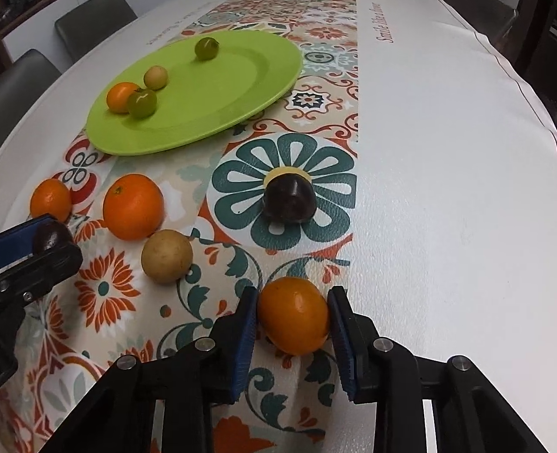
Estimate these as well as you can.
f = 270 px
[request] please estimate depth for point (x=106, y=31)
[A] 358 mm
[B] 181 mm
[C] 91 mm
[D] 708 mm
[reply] D
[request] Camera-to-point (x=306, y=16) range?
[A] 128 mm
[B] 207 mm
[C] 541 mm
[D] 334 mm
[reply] D
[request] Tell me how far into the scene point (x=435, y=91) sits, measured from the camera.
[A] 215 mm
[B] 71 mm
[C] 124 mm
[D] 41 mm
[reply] A
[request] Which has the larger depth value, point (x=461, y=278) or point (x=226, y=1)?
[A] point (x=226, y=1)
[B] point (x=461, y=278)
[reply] A
